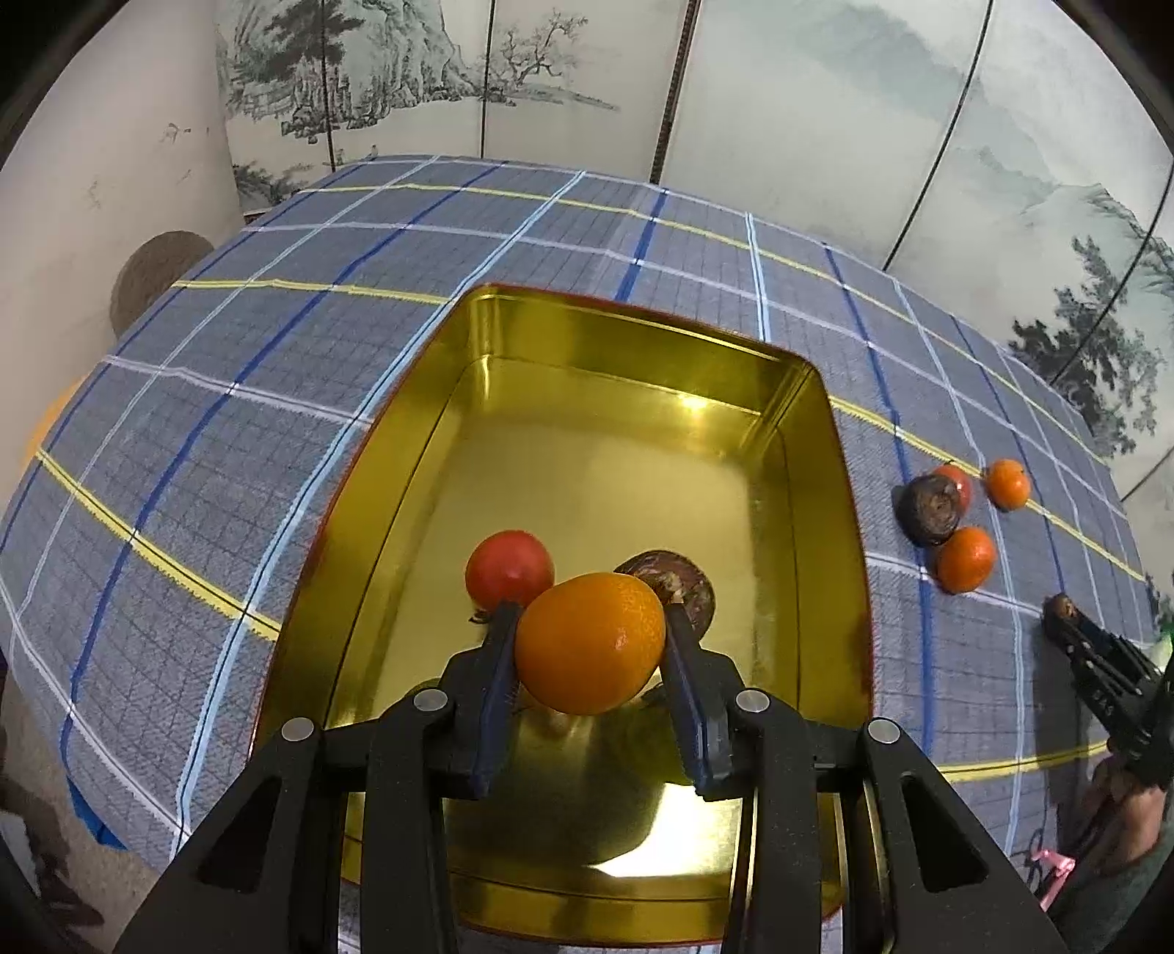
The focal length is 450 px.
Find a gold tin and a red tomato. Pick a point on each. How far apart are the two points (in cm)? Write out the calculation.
Gold tin: pixel (631, 345), depth ≈ 21.5 cm
Red tomato: pixel (507, 569), depth ≈ 14.4 cm
Difference across the image ≈ 11.0 cm
Depth difference = 21.5 - 14.4 = 7.1 cm
Total distance = √(difference across the image² + depth difference²) = √(11.0² + 7.1²) = 13.1 cm
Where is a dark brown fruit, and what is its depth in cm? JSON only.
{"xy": [679, 588], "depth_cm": 14.7}
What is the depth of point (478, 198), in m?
0.371
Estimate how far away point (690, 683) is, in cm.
8.3
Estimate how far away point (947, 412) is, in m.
0.287
